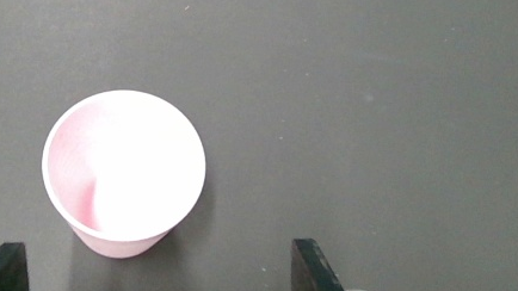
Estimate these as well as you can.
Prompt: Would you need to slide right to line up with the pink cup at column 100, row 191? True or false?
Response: False

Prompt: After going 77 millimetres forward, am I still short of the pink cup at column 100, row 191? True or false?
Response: True

